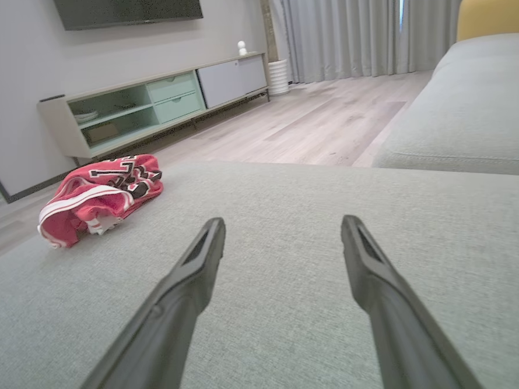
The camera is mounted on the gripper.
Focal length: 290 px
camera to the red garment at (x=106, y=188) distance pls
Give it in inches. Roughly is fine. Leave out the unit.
15
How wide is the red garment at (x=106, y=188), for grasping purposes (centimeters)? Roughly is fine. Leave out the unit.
9
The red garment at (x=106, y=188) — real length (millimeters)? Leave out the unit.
203
